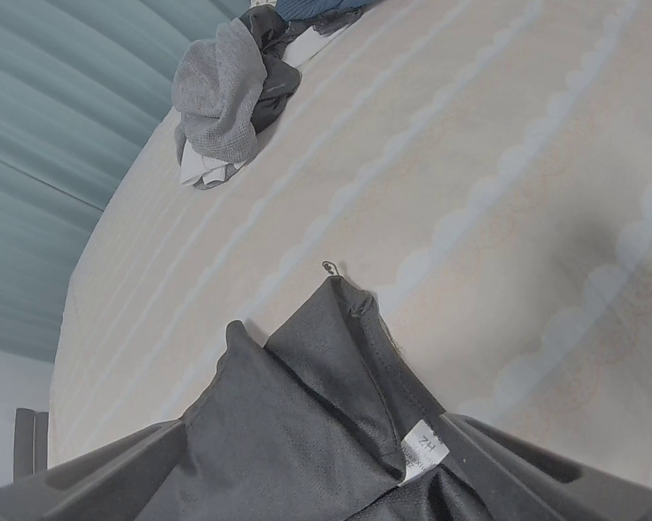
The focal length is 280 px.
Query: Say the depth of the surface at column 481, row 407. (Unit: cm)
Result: Approximately 10.6 cm
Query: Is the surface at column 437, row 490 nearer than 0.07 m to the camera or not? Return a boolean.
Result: False
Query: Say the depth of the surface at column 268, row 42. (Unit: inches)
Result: Approximately 13.4 in
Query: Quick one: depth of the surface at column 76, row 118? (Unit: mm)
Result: Approximately 953 mm
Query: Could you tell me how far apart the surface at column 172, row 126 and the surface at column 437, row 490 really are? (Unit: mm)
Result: Approximately 972 mm
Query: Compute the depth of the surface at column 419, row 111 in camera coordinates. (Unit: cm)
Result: Approximately 19.7 cm
